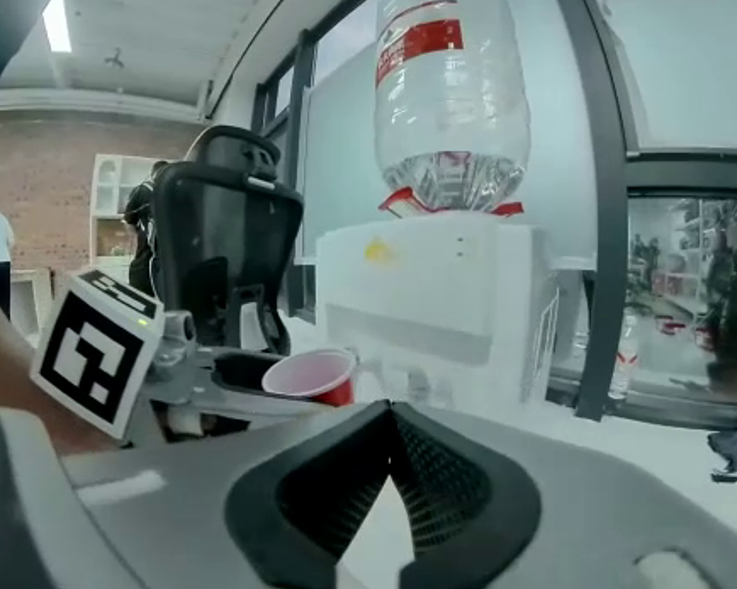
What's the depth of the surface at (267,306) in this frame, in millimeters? 785 mm
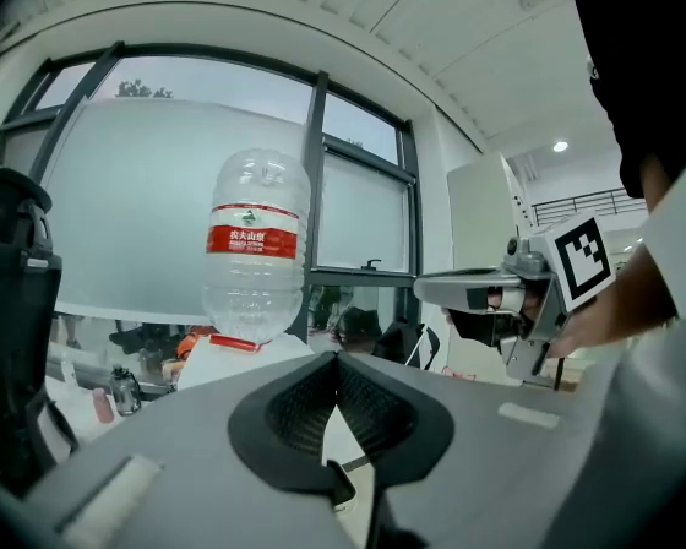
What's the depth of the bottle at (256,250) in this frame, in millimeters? 318 mm
